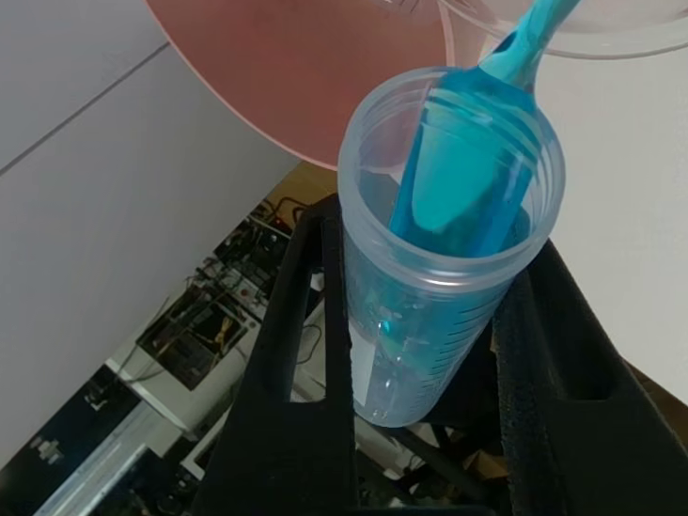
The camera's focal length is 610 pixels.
Q: When you look at this picture and think about how far things are from the camera, which would you say is nearer, the spot at 83,410 or the spot at 250,3?
A) the spot at 83,410
B) the spot at 250,3
A: B)
Q: What's the distance from my viewpoint to the spot at 643,308?
A) 210 mm
B) 715 mm
C) 316 mm
D) 475 mm
A: C)
Q: How far off is the spot at 159,470 from whoever took this picture?
A) 12740 mm
B) 26830 mm
C) 2872 mm
D) 6049 mm
A: C)
Q: What's the range from the camera to the spot at 34,63?
A) 582 mm
B) 182 mm
C) 101 mm
D) 325 mm
A: D)
Q: The spot at 668,330 and the spot at 639,159: which one is nearer to the camera?
A) the spot at 668,330
B) the spot at 639,159
A: B)
Q: Using depth, how far is the spot at 83,410 from the spot at 639,159?
A) 4852 mm
B) 3252 mm
A: B)
